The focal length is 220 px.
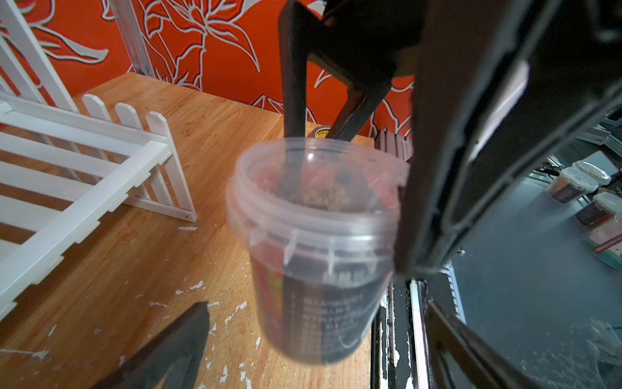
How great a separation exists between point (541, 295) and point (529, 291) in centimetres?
1.8

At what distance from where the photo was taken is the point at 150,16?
0.590 m

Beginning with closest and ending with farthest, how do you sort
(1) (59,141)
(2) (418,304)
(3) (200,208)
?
(1) (59,141)
(2) (418,304)
(3) (200,208)

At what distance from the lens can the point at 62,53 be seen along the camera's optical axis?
1.589ft

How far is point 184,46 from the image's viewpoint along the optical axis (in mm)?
621

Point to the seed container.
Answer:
(316,249)

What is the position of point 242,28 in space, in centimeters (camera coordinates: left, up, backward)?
(18.5, 38.3, -55.7)

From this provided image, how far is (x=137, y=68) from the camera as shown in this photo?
0.658m

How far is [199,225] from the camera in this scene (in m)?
0.343

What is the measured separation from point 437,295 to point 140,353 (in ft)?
1.237

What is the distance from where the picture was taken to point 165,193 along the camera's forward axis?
313mm

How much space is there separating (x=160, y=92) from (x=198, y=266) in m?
0.493

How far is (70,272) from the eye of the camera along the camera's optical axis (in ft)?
0.891

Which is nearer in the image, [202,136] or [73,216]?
[73,216]

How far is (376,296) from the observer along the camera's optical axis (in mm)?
74

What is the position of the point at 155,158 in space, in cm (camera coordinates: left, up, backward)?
(17.0, 3.0, -23.3)

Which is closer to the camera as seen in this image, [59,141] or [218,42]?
[59,141]

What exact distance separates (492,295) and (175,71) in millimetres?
936
